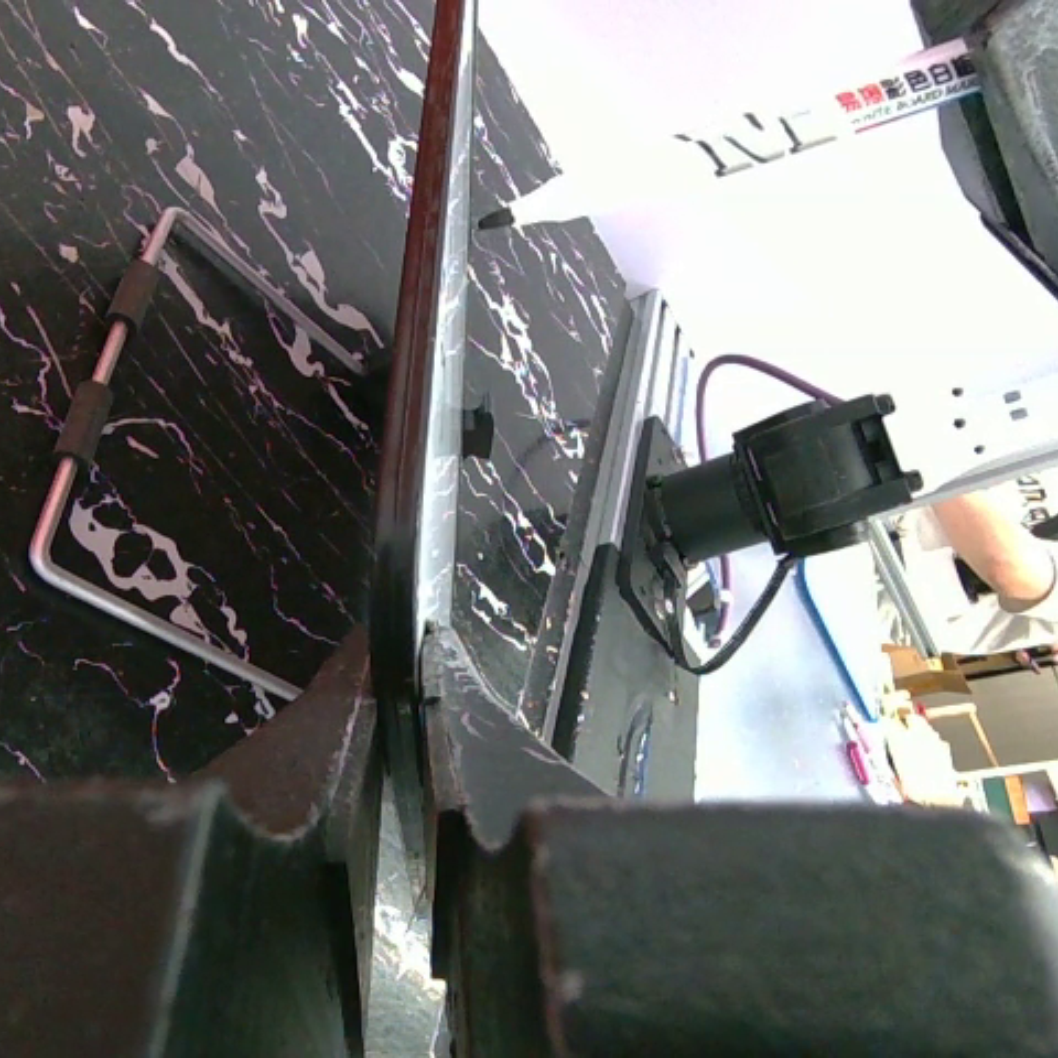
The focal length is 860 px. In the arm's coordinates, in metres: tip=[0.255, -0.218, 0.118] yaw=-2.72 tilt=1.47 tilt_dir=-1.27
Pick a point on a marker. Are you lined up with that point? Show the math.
Marker: pixel (931, 78)
Spot straight below the gripper: (59, 766)
Error right in the image ≈ 0.027 m
Error up in the image ≈ 0.092 m
Image right, in the arm's axes = (cos(yaw), sin(yaw)) = (cos(-2.72), sin(-2.72)) = (-0.912, -0.409)
Image up, in the arm's axes = (-sin(yaw), cos(yaw)) = (0.409, -0.912)
Move = error right * image right + error up * image up = 0.027 * (-0.912, -0.409) + 0.092 * (0.409, -0.912) = (0.013, -0.095) m
Target = tip + move = (0.255, -0.218) + (0.013, -0.095) = (0.268, -0.313) m
Distance to move = sqrt(0.013^2 + (-0.095)^2) = 0.096 m
Lined up (within 0.02 m)? 0.096 >= 0.02, so no
